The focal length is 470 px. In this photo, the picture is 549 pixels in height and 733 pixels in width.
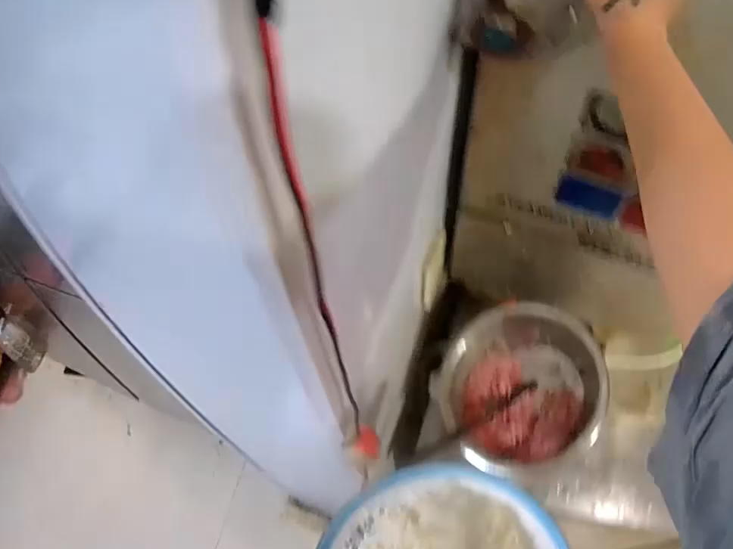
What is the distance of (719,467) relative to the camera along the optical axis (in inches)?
5.82

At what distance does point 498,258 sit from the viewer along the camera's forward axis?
672mm

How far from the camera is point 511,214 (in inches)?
22.96

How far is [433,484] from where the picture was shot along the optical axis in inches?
16.43

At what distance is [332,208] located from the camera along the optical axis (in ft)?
0.864

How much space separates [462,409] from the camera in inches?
26.10

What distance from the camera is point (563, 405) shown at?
62.4 centimetres

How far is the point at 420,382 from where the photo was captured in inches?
33.21

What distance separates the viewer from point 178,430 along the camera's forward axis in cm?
162.8
